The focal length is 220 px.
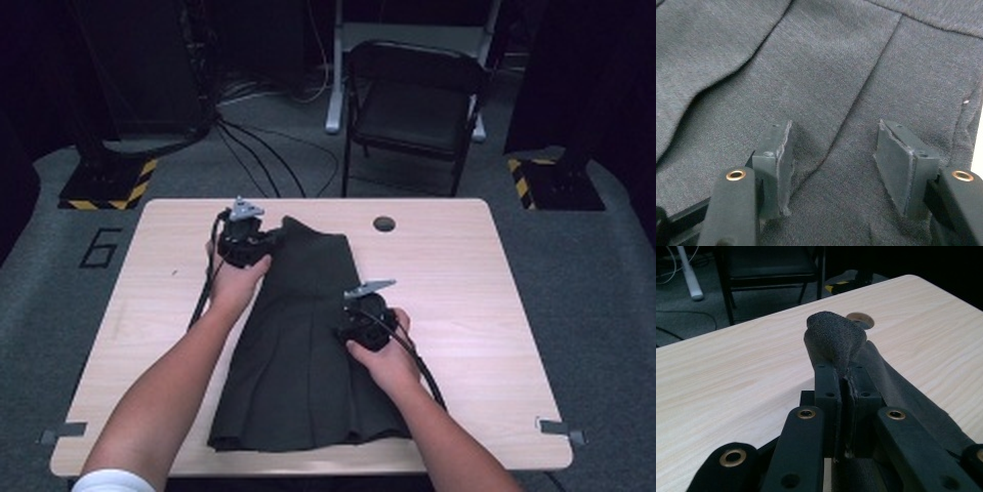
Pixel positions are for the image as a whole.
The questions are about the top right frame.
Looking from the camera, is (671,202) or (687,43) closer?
(671,202)

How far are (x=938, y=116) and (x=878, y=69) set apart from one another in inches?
1.64

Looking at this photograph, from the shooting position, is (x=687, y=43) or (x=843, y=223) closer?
(x=843, y=223)

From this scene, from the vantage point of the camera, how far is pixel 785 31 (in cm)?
14.8

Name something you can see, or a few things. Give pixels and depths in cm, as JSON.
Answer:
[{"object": "pleated cloth", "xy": [726, 77], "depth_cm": 14.2}]

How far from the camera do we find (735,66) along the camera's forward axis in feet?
0.454

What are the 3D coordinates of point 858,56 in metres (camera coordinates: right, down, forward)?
(0.022, -0.037, 0.126)

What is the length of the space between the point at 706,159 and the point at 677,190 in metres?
0.019

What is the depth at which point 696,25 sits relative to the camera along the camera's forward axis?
0.525 ft

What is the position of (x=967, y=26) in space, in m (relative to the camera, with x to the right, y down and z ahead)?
(0.087, -0.057, 0.131)

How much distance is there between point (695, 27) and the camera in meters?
0.160

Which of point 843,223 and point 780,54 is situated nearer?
point 843,223

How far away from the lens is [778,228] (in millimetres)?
94

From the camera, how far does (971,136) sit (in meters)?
0.104

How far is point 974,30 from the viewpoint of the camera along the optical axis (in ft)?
0.422

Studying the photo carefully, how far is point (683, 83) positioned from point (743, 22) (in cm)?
6.0

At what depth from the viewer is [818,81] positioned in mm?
123
